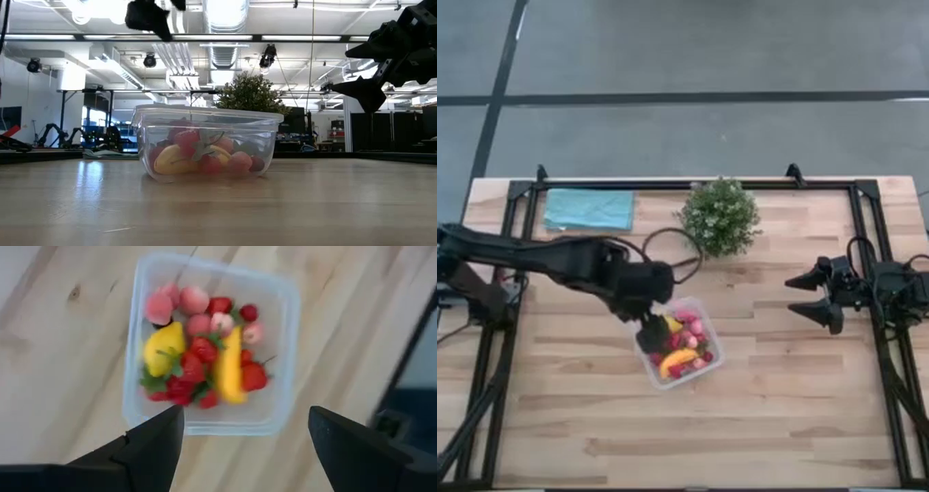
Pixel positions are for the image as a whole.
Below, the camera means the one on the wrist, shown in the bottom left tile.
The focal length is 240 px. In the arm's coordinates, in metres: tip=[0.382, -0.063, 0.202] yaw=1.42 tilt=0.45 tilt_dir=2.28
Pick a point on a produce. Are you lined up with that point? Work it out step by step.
Produce: at (202, 356)
Where the gripper would land: (191, 389)
Error right in the picture: about 0.009 m
Error up in the picture: about 0.036 m
Picture right, in the arm's axes = (cos(yaw), sin(yaw)) = (cos(1.42), sin(1.42)) = (0.150, 0.989)
Picture up, in the arm's axes = (-sin(yaw), cos(yaw)) = (-0.989, 0.150)
Move = error right * picture right + error up * picture up = 0.009 * (0.150, 0.989) + 0.036 * (-0.989, 0.150) = (-0.034, 0.014) m
Target = tip + move = (0.382, -0.063) + (-0.034, 0.014) = (0.348, -0.049) m
Length of the move = sqrt((-0.034)^2 + 0.014^2) = 0.037 m
Lined up (within 0.02 m)? 0.037 >= 0.02, so no
